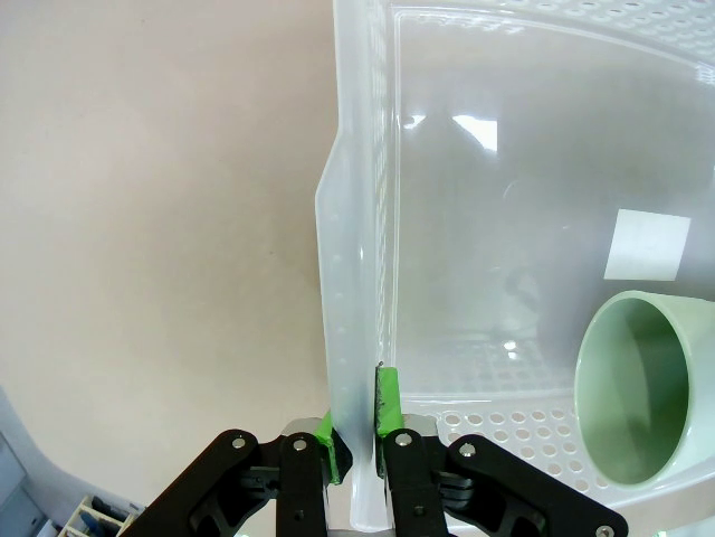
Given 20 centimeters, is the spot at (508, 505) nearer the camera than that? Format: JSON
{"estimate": true}
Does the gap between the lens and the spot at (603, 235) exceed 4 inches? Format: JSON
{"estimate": true}
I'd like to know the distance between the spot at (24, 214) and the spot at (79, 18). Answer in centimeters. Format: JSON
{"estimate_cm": 14.8}
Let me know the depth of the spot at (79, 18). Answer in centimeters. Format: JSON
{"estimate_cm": 16.1}
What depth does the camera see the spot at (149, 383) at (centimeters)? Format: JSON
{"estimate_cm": 26.6}
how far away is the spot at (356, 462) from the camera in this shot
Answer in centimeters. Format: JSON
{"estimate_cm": 12.0}
